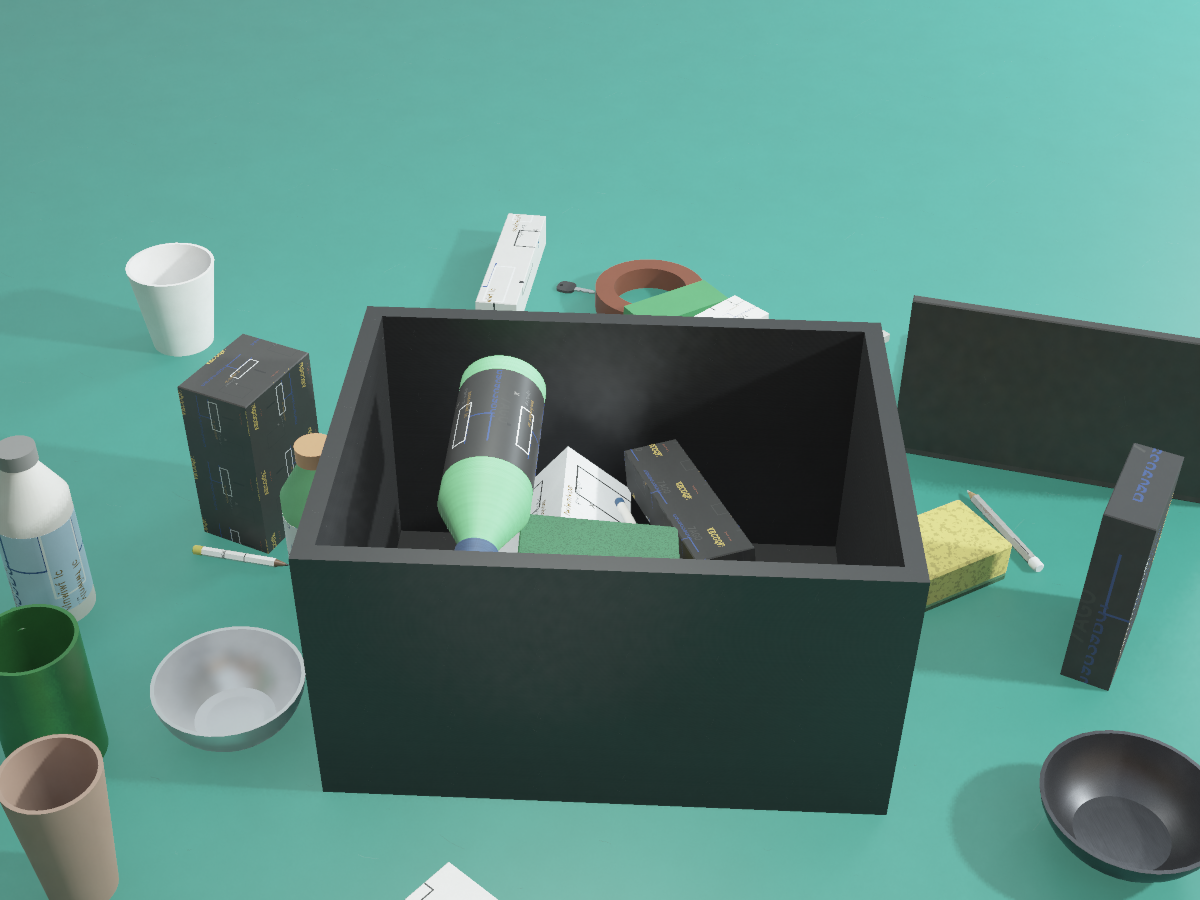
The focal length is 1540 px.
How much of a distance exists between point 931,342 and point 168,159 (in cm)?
102.9

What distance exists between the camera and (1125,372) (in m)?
1.270

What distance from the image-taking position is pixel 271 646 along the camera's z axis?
45.80 inches

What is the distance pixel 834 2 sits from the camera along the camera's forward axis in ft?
7.608

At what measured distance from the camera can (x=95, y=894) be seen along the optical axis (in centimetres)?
100.5

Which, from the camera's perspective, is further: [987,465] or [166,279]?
[166,279]

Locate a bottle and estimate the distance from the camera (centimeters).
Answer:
[40,533], 116.7 centimeters

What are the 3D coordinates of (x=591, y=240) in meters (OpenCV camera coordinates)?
(-0.010, -0.236, 1.732)

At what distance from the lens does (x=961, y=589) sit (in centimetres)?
125.7

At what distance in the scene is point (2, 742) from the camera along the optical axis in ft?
3.552

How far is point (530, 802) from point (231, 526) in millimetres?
384

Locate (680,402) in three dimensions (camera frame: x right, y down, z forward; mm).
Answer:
(64, -38, 1226)

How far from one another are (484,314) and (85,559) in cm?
37.5

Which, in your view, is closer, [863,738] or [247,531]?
[863,738]

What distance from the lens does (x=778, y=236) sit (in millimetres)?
1744

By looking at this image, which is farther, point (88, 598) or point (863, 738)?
point (88, 598)

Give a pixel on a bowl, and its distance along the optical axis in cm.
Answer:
(228, 688), 116.7 cm

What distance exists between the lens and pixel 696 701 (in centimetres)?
102.2

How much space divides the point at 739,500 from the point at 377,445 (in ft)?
1.009
